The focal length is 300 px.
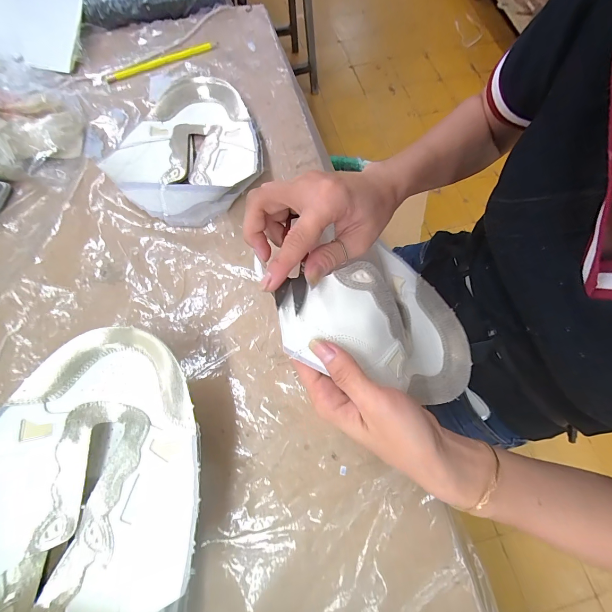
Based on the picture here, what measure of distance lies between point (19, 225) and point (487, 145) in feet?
1.79

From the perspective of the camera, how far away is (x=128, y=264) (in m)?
0.34

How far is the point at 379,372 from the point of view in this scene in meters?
0.23

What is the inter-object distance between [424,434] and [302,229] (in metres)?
0.15

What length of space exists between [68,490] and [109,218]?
0.28 meters

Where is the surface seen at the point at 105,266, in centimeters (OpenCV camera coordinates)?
(-22.9, -4.5, 34.5)

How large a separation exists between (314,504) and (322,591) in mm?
65

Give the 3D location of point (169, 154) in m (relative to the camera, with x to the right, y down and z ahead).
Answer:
(-0.171, -0.190, 0.380)

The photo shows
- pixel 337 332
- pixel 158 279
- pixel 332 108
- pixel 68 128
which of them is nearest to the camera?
pixel 337 332

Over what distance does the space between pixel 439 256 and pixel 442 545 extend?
0.30 meters

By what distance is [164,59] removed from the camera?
1.474 ft

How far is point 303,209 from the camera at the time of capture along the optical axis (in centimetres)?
21.4

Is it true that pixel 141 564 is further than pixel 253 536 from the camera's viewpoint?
No

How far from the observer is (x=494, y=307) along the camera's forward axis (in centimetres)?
32.5

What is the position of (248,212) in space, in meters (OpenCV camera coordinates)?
(-0.039, -0.064, 0.206)

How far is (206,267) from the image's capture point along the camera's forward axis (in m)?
0.34

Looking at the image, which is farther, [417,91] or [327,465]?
[417,91]

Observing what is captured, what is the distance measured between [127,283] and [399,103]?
1.59 meters

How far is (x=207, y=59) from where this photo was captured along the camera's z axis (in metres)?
0.45

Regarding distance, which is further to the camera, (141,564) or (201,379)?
(201,379)

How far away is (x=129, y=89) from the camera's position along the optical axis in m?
0.43

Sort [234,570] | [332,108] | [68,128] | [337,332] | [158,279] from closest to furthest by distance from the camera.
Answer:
[337,332], [234,570], [158,279], [68,128], [332,108]

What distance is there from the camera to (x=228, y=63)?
0.45m
